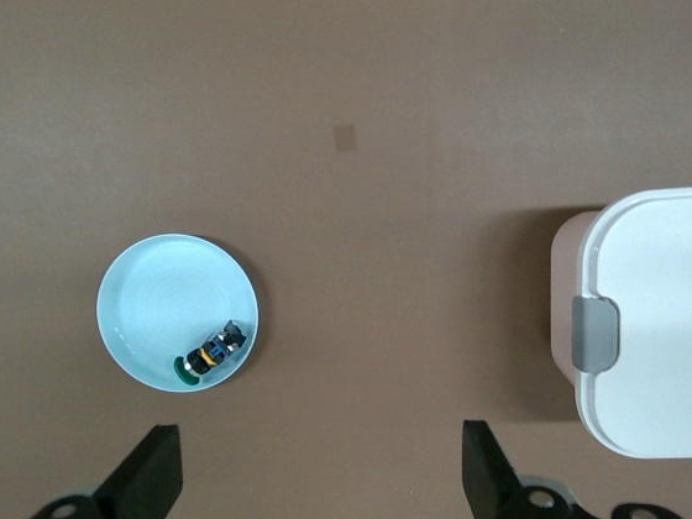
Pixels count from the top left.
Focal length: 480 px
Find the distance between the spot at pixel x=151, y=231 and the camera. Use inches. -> 22 inches
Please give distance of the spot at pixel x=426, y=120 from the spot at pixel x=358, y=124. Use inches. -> 3 inches
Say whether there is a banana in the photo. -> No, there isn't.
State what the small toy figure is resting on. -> The small toy figure is on the light blue plate.
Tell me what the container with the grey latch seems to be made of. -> It seems to be made of plastic.
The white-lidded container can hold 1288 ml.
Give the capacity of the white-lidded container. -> 1288 ml
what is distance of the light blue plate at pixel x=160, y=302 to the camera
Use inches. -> 22 inches
